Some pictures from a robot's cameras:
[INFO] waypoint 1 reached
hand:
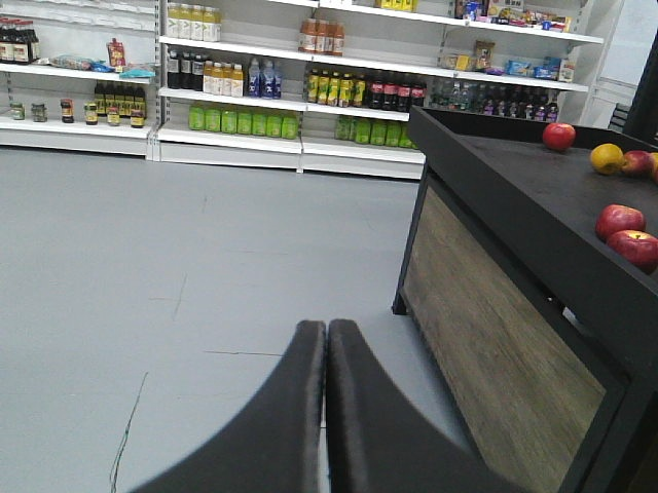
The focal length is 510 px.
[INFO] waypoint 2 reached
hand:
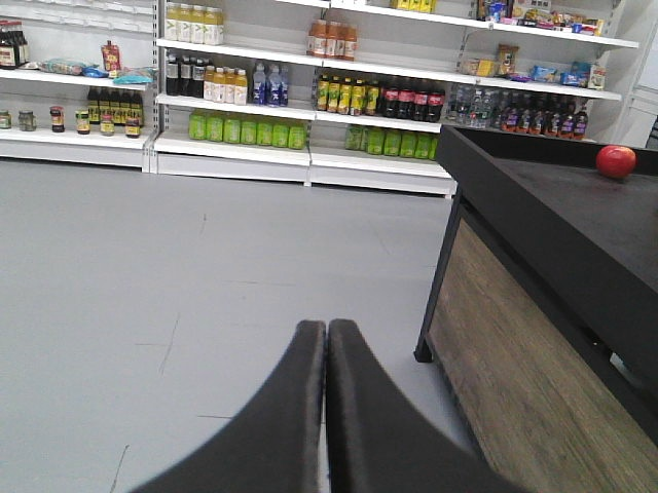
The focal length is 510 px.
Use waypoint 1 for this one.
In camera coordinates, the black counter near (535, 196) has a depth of 0.94 m.
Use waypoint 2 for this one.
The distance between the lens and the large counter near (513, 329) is 1.09 m.
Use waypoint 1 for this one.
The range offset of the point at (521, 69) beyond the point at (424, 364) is 1.84 m.
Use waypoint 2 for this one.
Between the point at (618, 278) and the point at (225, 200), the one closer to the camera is the point at (618, 278).
